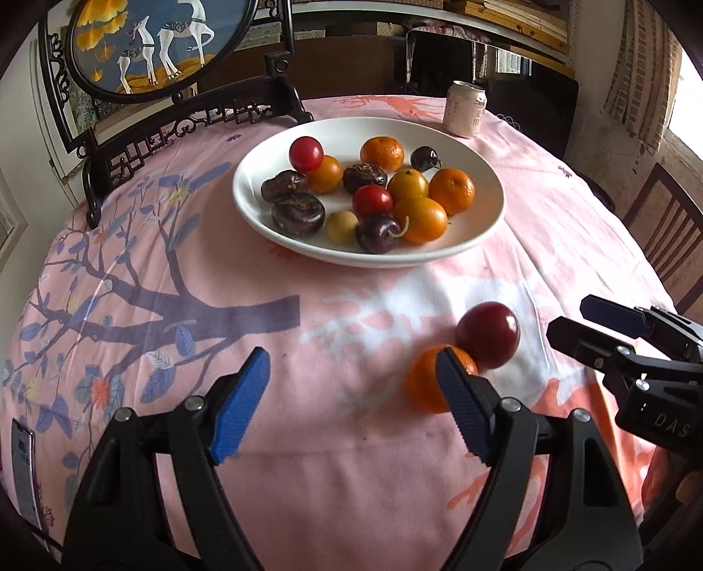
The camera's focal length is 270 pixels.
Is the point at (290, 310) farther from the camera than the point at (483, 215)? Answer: No
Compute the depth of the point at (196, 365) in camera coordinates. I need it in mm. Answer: 147 mm.
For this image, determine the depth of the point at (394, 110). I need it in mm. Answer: 437 mm, roughly.
